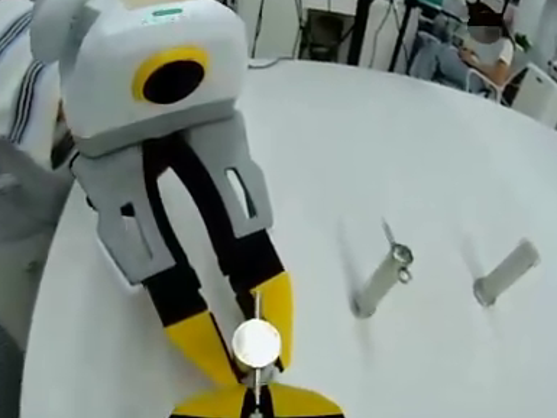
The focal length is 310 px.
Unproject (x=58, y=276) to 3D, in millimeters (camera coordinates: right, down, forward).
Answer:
(-159, 45, 177)

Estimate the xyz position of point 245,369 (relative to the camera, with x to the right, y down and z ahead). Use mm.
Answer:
(-13, 68, 117)

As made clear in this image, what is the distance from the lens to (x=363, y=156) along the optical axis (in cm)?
30.9

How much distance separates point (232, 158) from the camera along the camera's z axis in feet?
0.48

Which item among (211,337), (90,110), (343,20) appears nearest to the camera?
(90,110)

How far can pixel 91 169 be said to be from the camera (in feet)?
0.38

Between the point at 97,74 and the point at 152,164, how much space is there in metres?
0.07

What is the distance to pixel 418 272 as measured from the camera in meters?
0.22

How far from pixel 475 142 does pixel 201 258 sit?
16.75 inches

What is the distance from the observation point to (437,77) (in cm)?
174.0

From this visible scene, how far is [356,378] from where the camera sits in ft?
0.53

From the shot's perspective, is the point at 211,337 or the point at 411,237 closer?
the point at 211,337

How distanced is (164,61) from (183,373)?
0.16m

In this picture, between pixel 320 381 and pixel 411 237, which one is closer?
pixel 320 381

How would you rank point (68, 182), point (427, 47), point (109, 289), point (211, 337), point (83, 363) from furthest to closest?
point (427, 47) > point (68, 182) > point (109, 289) > point (83, 363) > point (211, 337)

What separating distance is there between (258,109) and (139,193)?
25.7 cm

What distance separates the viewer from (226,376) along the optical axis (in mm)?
118

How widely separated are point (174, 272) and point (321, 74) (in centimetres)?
42.6

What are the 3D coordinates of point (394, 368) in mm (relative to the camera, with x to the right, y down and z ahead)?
(76, 98, 166)

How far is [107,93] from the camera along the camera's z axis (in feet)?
0.28

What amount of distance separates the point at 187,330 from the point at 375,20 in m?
2.08

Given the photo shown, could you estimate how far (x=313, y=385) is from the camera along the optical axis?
0.506 ft

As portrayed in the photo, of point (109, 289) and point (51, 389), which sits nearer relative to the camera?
point (51, 389)
